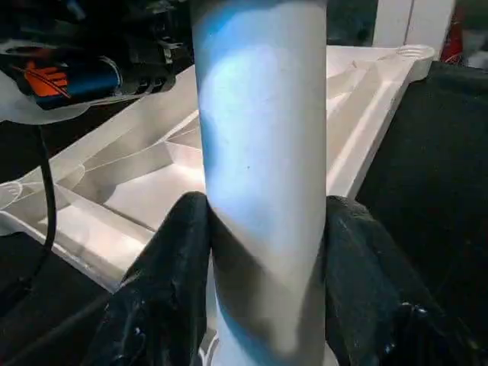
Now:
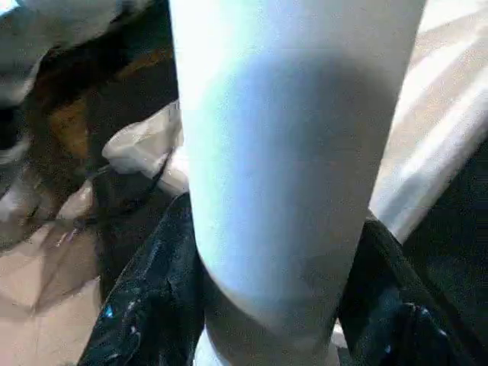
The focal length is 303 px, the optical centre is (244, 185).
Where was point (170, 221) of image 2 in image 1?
on the gripper
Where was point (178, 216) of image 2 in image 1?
on the gripper
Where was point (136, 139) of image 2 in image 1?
[13, 199]
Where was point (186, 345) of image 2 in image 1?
on the gripper
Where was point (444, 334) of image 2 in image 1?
on the gripper
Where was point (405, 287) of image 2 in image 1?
on the gripper
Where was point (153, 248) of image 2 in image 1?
on the gripper
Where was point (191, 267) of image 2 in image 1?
on the gripper
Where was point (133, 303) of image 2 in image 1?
on the gripper
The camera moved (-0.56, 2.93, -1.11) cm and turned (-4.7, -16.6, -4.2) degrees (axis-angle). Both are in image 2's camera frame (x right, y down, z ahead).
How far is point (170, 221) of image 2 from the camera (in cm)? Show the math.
Same point in image 1: it moves with the camera, so can't triangulate
Depth by eye ≈ 7.2 cm
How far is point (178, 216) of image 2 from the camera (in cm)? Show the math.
Same point in image 1: it moves with the camera, so can't triangulate
Depth by eye ≈ 7.3 cm
